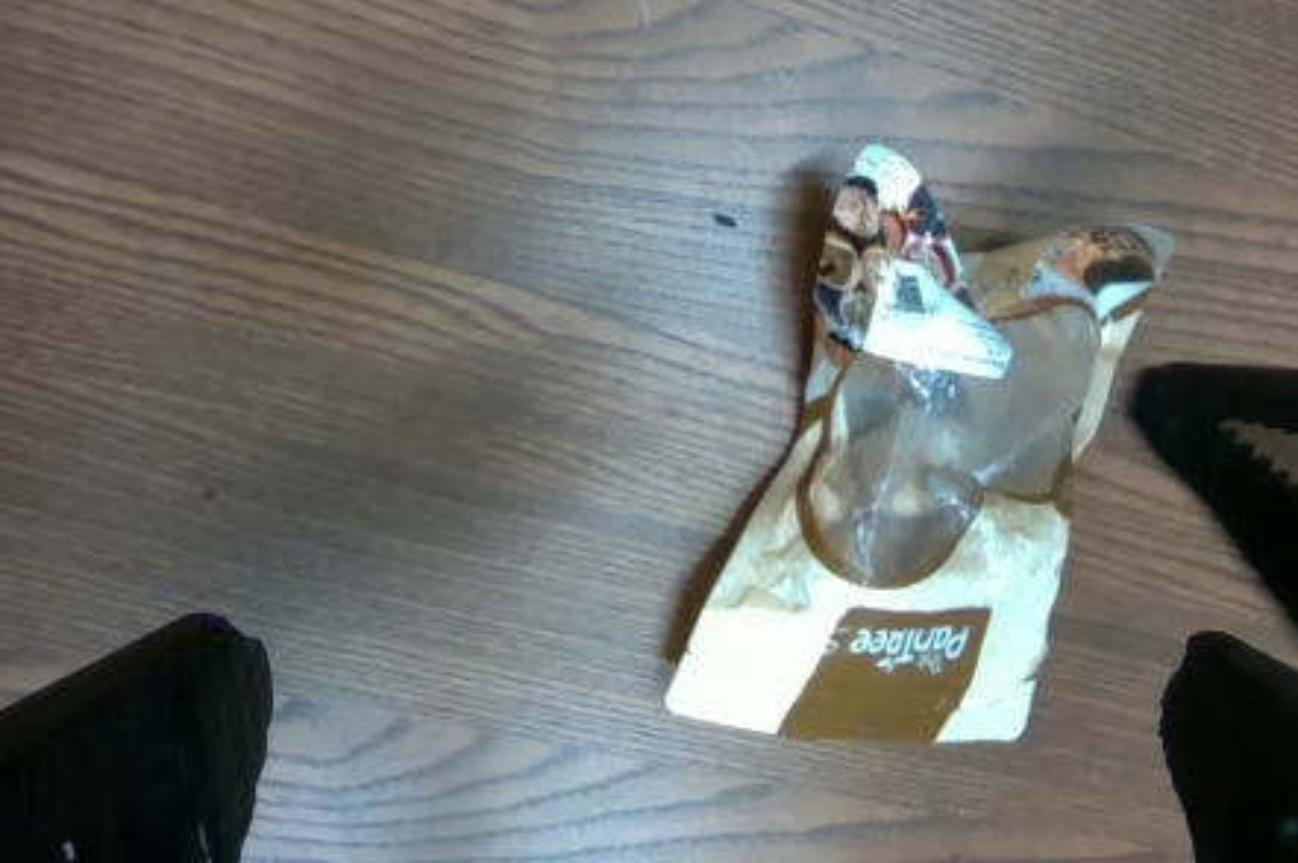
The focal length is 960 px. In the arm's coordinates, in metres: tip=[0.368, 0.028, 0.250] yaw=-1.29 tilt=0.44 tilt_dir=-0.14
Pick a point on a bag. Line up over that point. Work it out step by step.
Bag: at (941, 482)
Where the gripper would land: (570, 391)
Gap right in the image ≈ 0.130 m
Gap up in the image ≈ -0.030 m
Image right, in the arm's axes = (cos(yaw), sin(yaw)) = (cos(-1.29), sin(-1.29)) = (0.277, -0.961)
Image up, in the arm's axes = (-sin(yaw), cos(yaw)) = (0.961, 0.277)
Move = gap right × image right + gap up × image up = 0.130 × (0.277, -0.961) + (-0.030) × (0.961, 0.277) = (0.007, -0.133) m
New position = tip + move = (0.368, 0.028) + (0.007, -0.133) = (0.375, -0.105) m
Distance to move = √(0.007² + (-0.133)²) = 0.133 m
Lined up already (within 0.02 m)? 0.133 ≥ 0.02, so no
